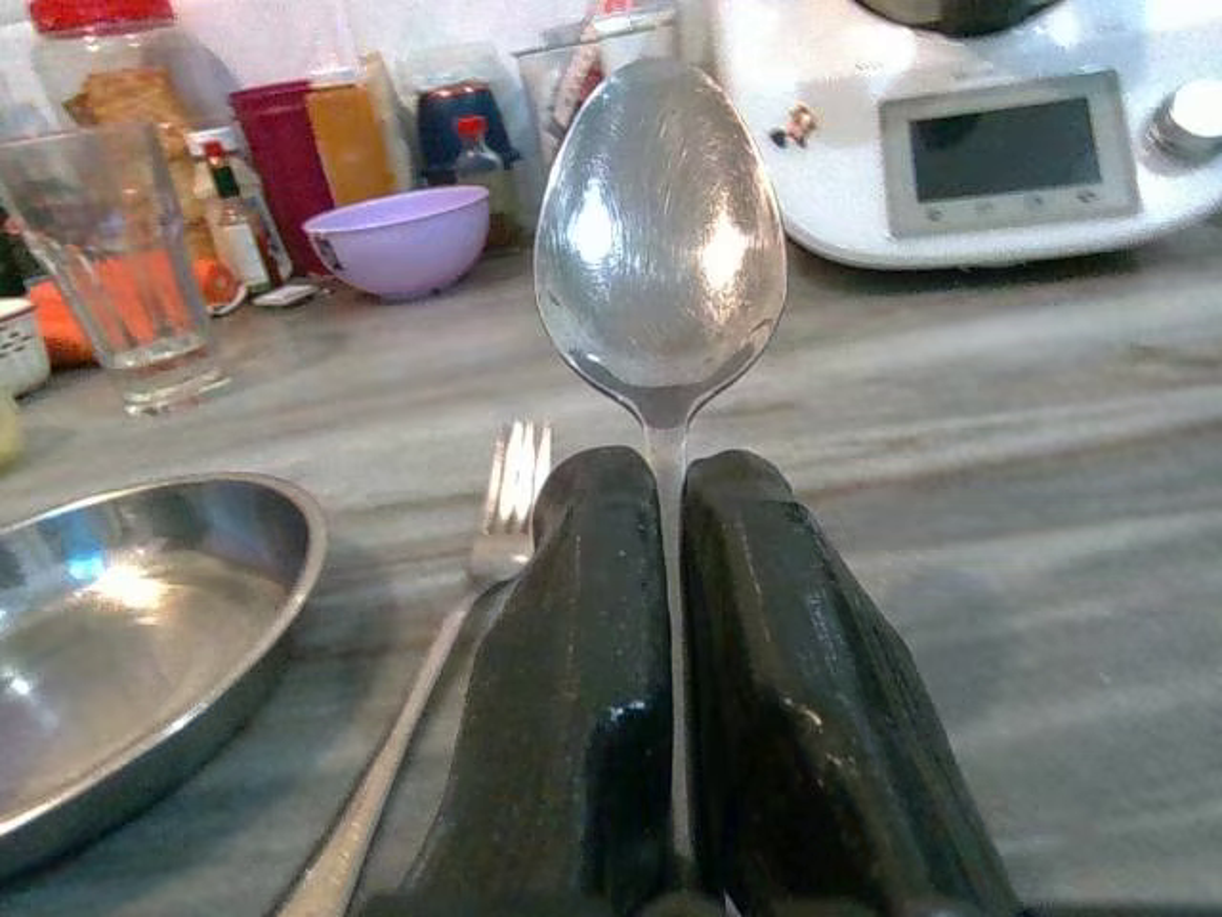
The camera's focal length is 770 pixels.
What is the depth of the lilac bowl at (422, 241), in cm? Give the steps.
True size ≈ 12.2 cm
Opposite edges: (323, 263), (488, 228)
Size in pixels = √((488 − 323)² + (263 − 228)²) = 169 px
Depth = focal length × true size / size in pixels = 770 × 12.2 / 169 = 55.6 cm
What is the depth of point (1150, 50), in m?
0.40
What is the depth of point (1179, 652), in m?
0.18
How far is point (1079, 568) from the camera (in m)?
0.21
